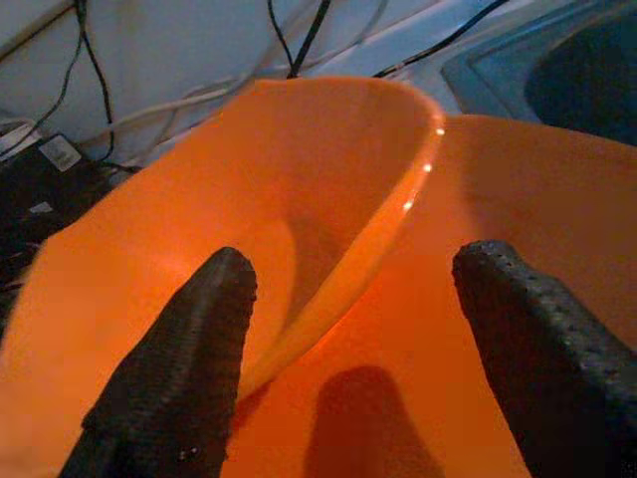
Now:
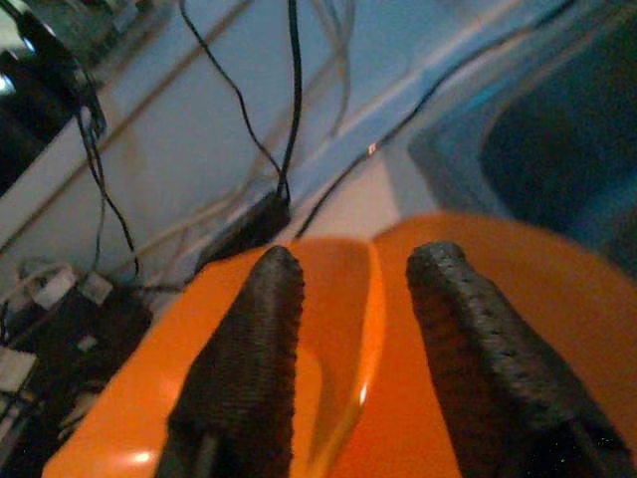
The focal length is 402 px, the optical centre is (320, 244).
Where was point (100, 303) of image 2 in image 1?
[62, 170]
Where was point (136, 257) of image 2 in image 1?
[113, 131]
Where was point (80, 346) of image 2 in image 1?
[33, 210]
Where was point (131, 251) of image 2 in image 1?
[109, 124]
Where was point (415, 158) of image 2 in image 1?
[449, 78]
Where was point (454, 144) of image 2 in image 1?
[498, 69]
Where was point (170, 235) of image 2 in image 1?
[156, 115]
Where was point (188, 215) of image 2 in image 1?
[180, 96]
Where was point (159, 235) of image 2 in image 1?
[143, 112]
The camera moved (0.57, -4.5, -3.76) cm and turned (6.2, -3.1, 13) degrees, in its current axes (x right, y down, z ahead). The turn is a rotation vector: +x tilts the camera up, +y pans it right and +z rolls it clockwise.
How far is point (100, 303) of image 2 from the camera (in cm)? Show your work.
Same point in image 1: (62, 170)
Lens distortion: small
Corrected for the turn = (62, 170) rotated by (-6.2, 3.1, -13) degrees = (88, 270)
Disparity in y = 270 - 303 = -33 px
Pixels from centre = 270 - 244 = 26 px
Depth = (focal length * move down - pixels from centre * move ahead) / disparity = (402 * (-4.5) - 26 * (-3.76)) / (-33) = (-1809 - (-97.76)) / (-33) = -1711.24 / (-33) = 51.9 cm
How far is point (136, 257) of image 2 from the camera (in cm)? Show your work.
Same point in image 1: (113, 131)
Lens distortion: small
Corrected for the turn = (113, 131) rotated by (-6.2, 3.1, -13) degrees = (129, 223)
Disparity in y = 223 - 257 = -34 px
Pixels from centre = 223 - 244 = -21 px
Depth = (focal length * move down - pixels from centre * move ahead) / disparity = (402 * (-4.5) - (-21) * (-3.76)) / (-34) = (-1809 - 78.96) / (-34) = -1887.96 / (-34) = 55.5 cm
